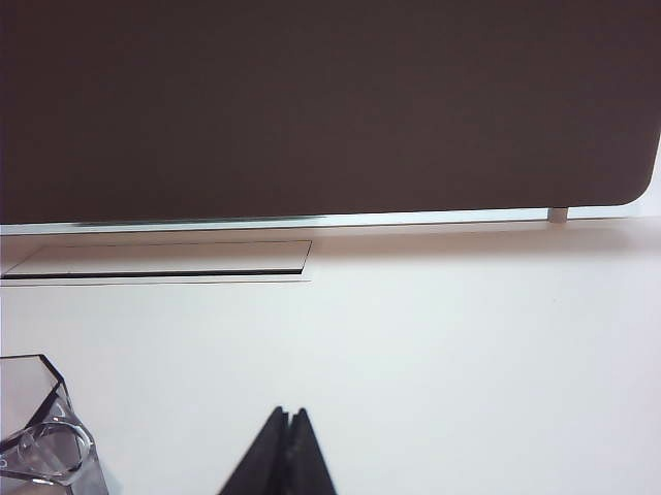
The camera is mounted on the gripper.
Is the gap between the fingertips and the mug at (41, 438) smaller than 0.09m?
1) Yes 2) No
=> 2
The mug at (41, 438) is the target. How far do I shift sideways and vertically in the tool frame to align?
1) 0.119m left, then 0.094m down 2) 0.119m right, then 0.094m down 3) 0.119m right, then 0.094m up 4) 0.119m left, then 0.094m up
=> 1
